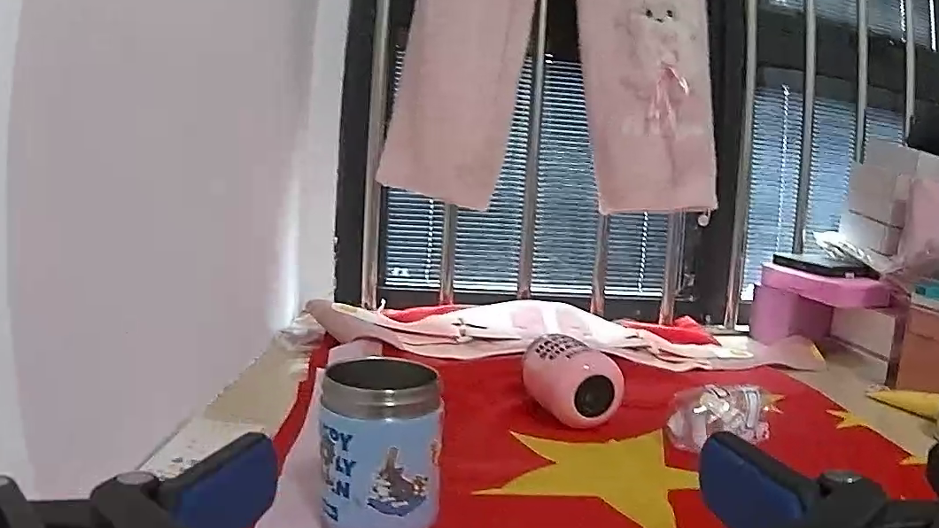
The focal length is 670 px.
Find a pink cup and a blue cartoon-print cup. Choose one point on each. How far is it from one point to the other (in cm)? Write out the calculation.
Pink cup: pixel (575, 381), depth ≈ 62.5 cm
Blue cartoon-print cup: pixel (378, 413), depth ≈ 38.1 cm
Gap in the image plane ≈ 14.7 cm
Depth gap = 62.5 - 38.1 = 24.4 cm
Straight-line distance = √(gap in the image plane² + depth gap²) = √(14.7² + 24.4²) = 28.5 cm
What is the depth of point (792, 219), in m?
1.135
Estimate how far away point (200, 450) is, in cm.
51.4
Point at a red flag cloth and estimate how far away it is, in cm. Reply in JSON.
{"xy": [555, 521], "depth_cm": 44.9}
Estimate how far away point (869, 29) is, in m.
1.117
